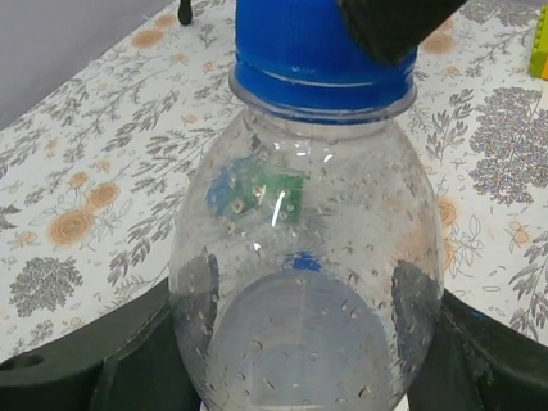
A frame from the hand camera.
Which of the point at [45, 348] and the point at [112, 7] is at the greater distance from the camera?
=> the point at [112, 7]
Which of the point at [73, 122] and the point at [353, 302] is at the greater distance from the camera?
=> the point at [73, 122]
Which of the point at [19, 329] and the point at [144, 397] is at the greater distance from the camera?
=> the point at [19, 329]
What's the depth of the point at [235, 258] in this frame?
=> 8.7 centimeters
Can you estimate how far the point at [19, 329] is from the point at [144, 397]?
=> 37.6 centimeters
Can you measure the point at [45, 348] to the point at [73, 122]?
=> 52.4 centimeters
